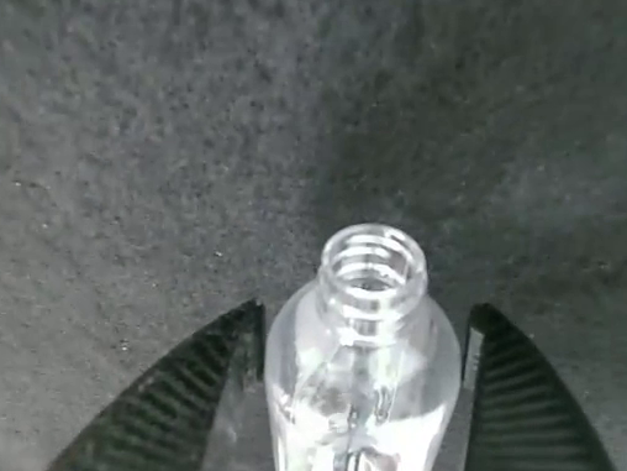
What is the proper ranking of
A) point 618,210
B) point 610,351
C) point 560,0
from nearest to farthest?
point 560,0, point 618,210, point 610,351

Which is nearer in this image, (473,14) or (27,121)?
(473,14)

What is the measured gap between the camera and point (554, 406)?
0.305ft

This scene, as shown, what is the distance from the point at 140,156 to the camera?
0.118m

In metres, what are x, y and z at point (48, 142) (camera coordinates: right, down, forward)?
(-0.056, -0.020, 0.120)

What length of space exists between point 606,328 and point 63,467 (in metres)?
0.111

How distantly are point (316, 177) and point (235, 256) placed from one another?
0.033 meters

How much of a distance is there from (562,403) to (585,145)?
0.143 feet

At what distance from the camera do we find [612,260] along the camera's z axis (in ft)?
0.364

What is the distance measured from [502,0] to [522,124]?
0.84 inches

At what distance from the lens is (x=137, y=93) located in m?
0.107

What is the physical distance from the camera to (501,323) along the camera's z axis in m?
0.117

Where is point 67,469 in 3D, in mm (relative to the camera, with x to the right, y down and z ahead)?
(-37, 35, 83)

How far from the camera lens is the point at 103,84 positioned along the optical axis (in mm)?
107

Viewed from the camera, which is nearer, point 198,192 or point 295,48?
point 295,48

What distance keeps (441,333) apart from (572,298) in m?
0.030

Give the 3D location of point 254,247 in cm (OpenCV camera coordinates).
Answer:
(-1.4, 0.3, 13.0)

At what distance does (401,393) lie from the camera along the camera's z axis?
0.378 ft

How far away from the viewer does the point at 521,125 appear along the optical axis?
0.095 meters

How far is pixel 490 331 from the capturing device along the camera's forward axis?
0.376 ft

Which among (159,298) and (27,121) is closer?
(27,121)

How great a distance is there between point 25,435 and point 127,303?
124 millimetres

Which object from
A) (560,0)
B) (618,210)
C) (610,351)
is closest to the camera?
(560,0)
